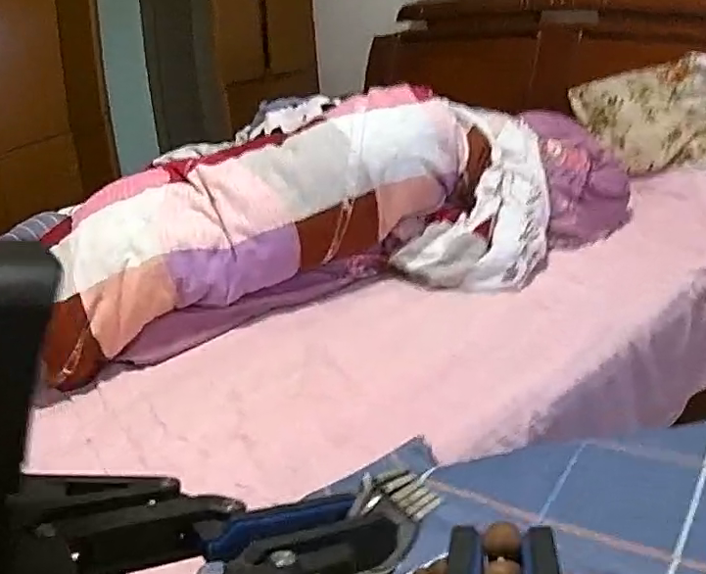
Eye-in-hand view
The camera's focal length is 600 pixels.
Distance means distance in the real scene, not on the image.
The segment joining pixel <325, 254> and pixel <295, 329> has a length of 149 mm.
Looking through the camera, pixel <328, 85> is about 3339 mm away.
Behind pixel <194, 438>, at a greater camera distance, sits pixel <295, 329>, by 235 mm.
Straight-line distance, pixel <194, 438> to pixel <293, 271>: 375 mm.
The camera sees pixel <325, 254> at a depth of 1058 mm.
